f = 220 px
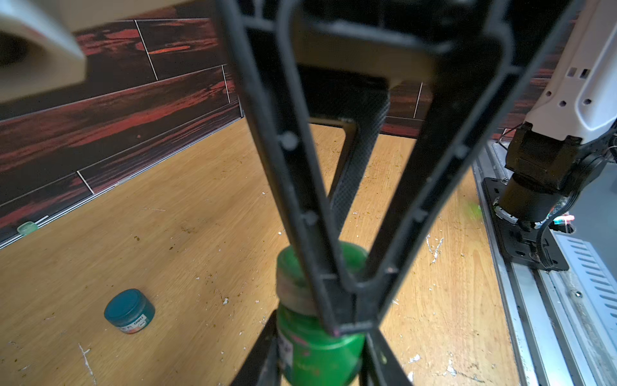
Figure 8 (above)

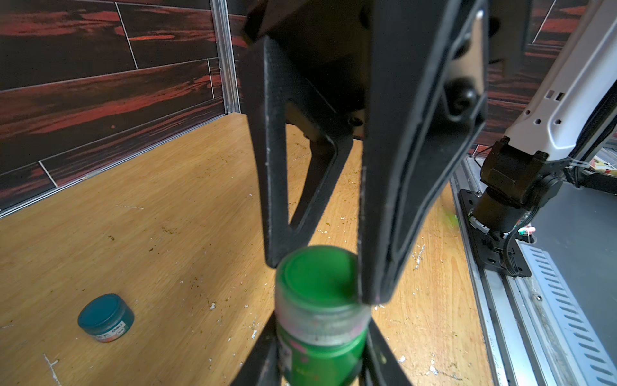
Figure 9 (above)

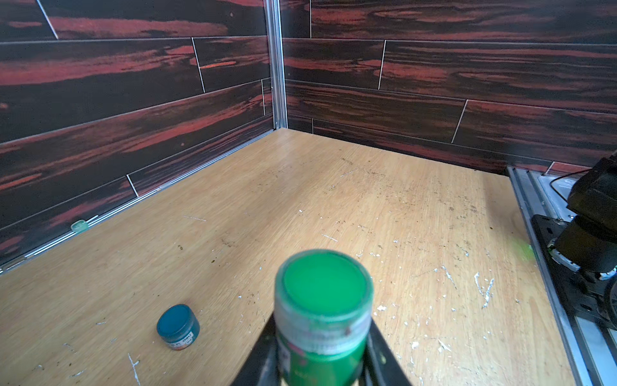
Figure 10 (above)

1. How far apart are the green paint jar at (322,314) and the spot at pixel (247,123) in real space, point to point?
70.9 cm
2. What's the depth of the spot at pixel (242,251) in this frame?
34.5 cm
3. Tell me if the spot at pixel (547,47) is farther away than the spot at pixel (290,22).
No
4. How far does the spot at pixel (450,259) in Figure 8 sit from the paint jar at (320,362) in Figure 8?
31.5 cm
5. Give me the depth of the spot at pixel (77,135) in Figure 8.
40.7 cm
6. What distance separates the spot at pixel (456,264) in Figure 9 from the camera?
33.6 cm
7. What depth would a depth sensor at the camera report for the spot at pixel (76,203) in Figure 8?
42.9 cm
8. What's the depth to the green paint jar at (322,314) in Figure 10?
6.0 cm
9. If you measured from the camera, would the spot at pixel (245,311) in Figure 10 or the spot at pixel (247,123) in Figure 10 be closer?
The spot at pixel (245,311) in Figure 10
